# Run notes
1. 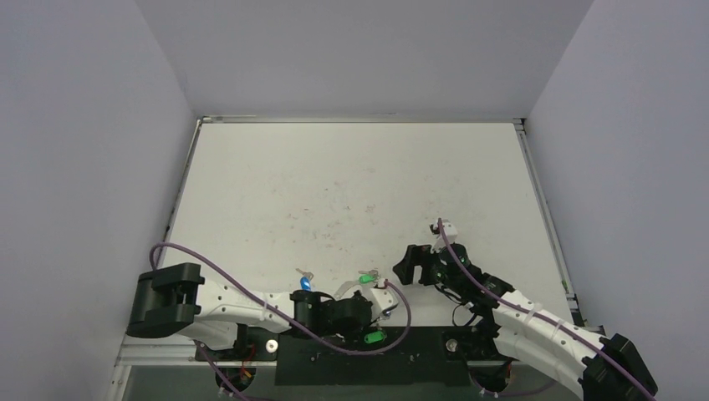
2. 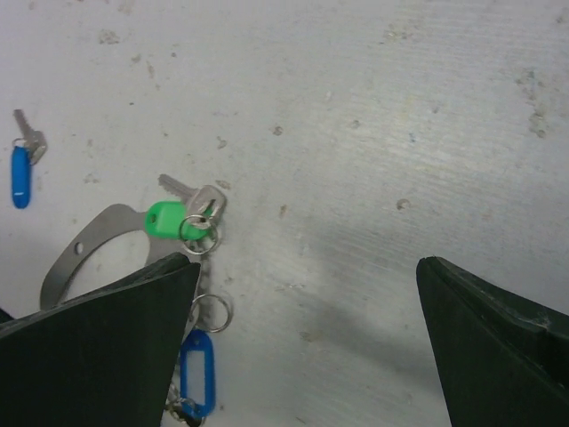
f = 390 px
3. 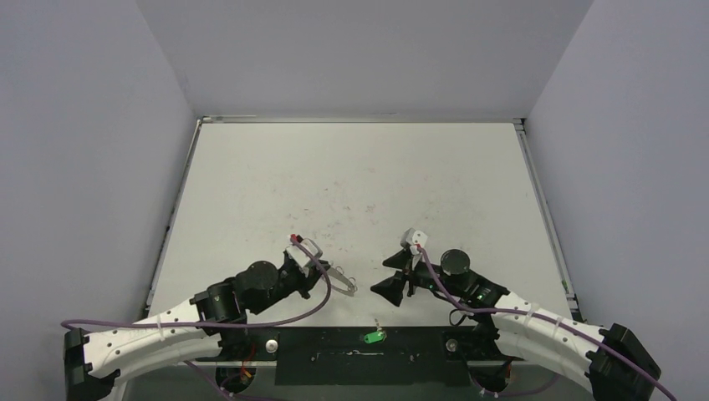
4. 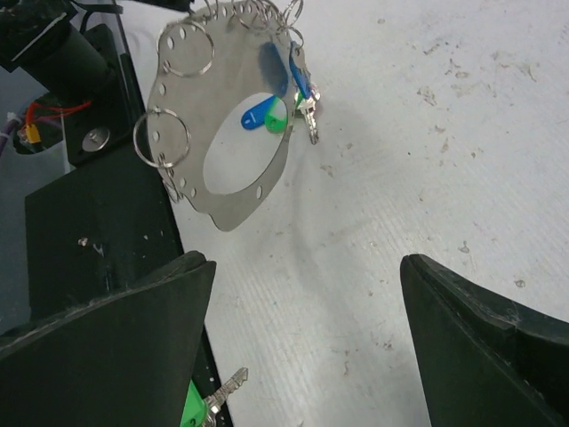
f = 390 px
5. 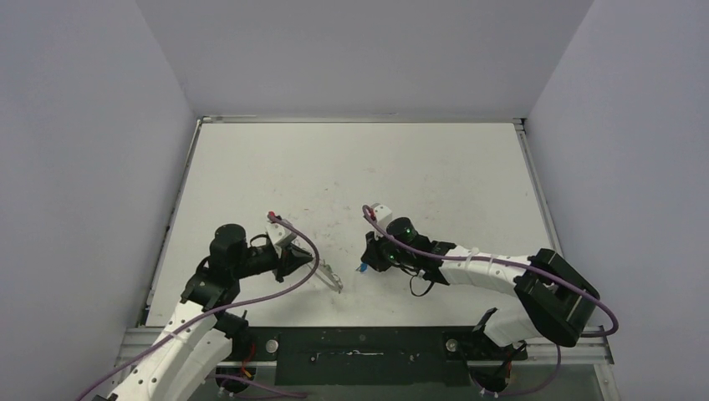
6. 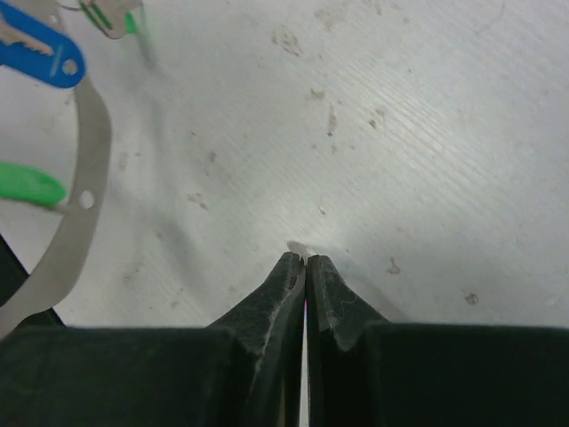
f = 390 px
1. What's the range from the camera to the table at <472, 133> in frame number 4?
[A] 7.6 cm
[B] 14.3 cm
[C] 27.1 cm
C
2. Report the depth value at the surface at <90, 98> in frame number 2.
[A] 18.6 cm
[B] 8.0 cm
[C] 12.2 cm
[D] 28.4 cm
D
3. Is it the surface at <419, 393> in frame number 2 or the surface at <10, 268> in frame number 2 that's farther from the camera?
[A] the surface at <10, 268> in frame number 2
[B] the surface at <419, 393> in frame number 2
A
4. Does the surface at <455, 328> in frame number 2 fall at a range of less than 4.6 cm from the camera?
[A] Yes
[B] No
B
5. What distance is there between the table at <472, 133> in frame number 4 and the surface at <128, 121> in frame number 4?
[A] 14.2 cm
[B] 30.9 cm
B
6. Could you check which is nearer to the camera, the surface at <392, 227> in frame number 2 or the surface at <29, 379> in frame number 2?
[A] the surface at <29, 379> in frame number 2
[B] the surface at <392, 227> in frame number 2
A
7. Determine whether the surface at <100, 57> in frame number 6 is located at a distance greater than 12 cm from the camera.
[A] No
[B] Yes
B
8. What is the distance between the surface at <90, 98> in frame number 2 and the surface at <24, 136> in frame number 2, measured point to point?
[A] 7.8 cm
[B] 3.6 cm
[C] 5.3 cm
A
